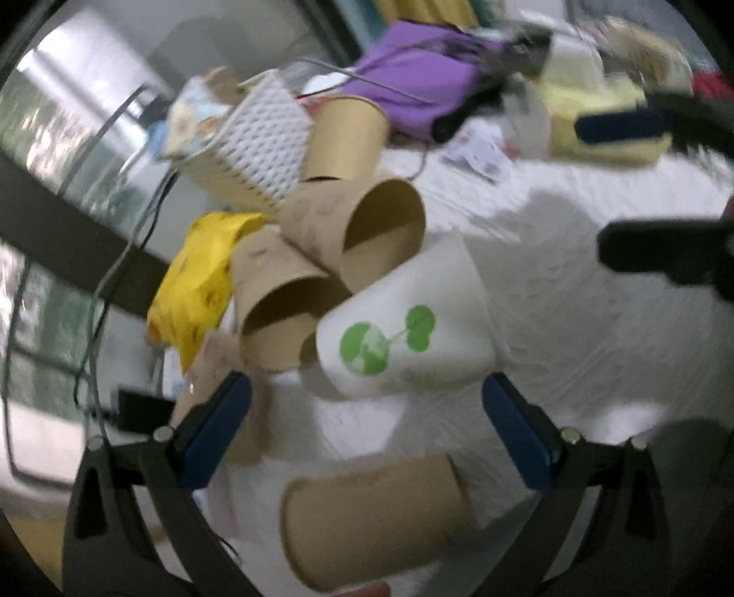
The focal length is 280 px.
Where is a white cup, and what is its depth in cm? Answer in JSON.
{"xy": [419, 330], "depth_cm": 10.8}
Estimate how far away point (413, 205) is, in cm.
16.8
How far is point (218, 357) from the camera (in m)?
0.163
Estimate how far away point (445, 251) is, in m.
0.109
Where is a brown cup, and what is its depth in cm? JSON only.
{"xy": [350, 131], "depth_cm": 18.6}
